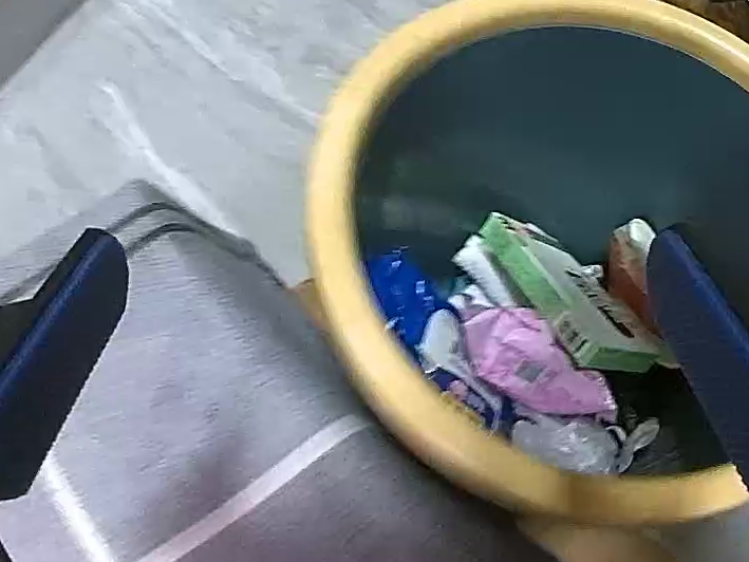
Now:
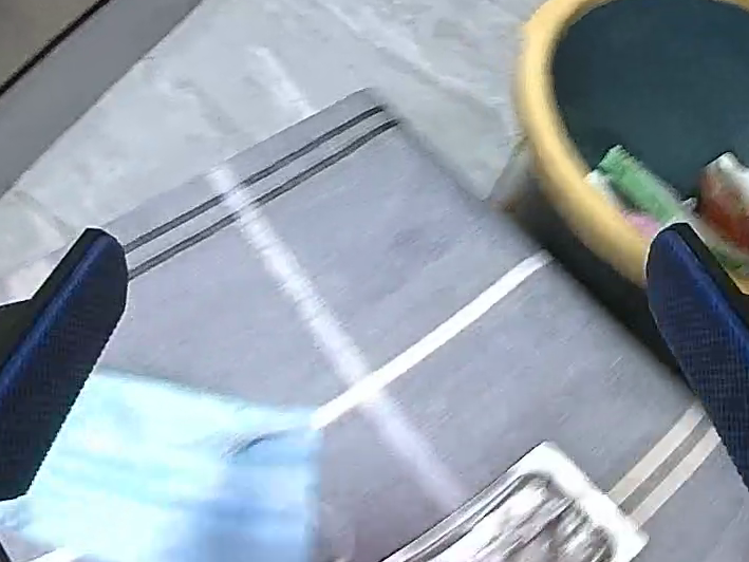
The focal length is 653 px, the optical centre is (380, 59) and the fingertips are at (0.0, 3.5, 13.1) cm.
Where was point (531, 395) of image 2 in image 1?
out of view
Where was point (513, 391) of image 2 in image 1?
out of view
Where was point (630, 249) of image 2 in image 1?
[432, 435]
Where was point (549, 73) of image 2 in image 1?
[362, 155]
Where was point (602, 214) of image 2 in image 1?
[395, 389]
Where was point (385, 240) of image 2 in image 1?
[143, 395]
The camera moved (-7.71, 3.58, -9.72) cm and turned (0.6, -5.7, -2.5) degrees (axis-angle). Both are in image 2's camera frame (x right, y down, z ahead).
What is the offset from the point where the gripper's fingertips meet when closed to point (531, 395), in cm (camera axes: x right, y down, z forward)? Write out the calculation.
Match in image 1: out of view, so can't triangulate
Depth ≈ 25.8 cm
Right of the camera ≈ 6.8 cm
Down from the camera ≈ 15.0 cm
From the fingertips = (right, down, depth) − fingertips = (6.8, 15.0, 25.8) − (0.0, 3.5, 13.1) = (6.8, 11.5, 12.7) cm
Would the fingertips close on that exact spot? no
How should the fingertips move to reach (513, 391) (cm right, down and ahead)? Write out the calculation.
Match in image 1: out of view, so can't triangulate
Depth ≈ 25.9 cm
Right of the camera ≈ 5.9 cm
Down from the camera ≈ 14.8 cm
From the fingertips = (right, down, depth) − fingertips = (5.9, 14.8, 25.9) − (0.0, 3.5, 13.1) = (5.9, 11.3, 12.8) cm
Would the fingertips close on that exact spot? no
